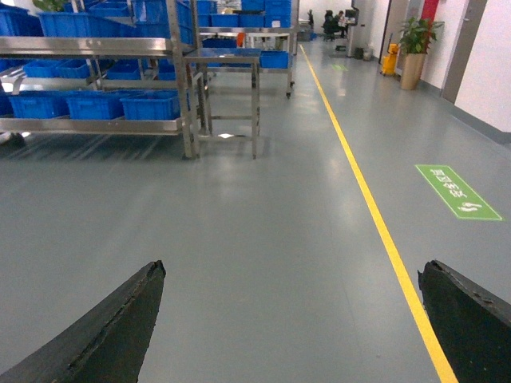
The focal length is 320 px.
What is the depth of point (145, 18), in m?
2.45
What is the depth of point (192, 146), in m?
2.62
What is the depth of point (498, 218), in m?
1.95
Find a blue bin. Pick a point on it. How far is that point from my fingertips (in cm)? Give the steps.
Where the fingertips would meet: at (288, 271), depth ≈ 10.1 cm
Blue bin: at (160, 104), depth ≈ 231.6 cm
Ahead = object depth - fingertip depth = 231.6 - 10.1 = 221.5 cm
Right of the fingertips ≈ -72.8 cm
Down from the fingertips ≈ -71.0 cm
Straight-line distance = sqrt(ahead^2 + right^2 + down^2) = sqrt(221.5^2 + (-72.8)^2 + (-71.0)^2) = 243.7 cm
